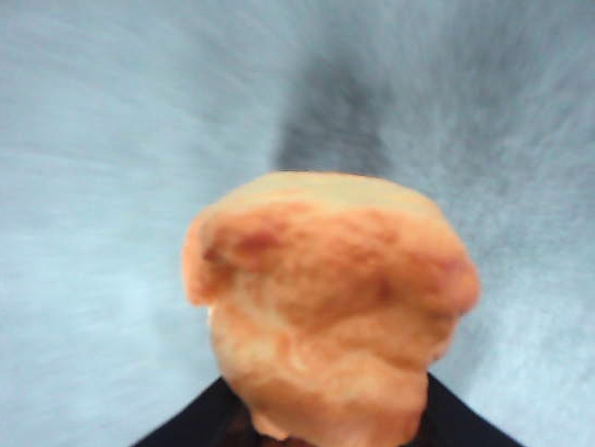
Prompt: In terms of distance to the camera, which is greater: the spot at (206, 201) or the spot at (303, 267)?
Response: spot at (206, 201)

Prompt: I need to know which is nearer the camera, the spot at (35, 222) or the spot at (305, 163).
Response: spot at (305, 163)

Prompt: How far off is the grey bench at (83, 248) from whoever took this picture, in centimetres?
Response: 14.9

Prompt: From the camera's point of view, which is nearer: the spot at (57, 306) or the spot at (170, 96)?
Response: spot at (170, 96)

Prompt: What depth does the camera see the spot at (562, 444) at, in centimetres?
Response: 14.6

Prompt: Give the 3D distance separating the spot at (170, 96) and the grey bench at (83, 248). I need it in centimetres.
Response: 5.5

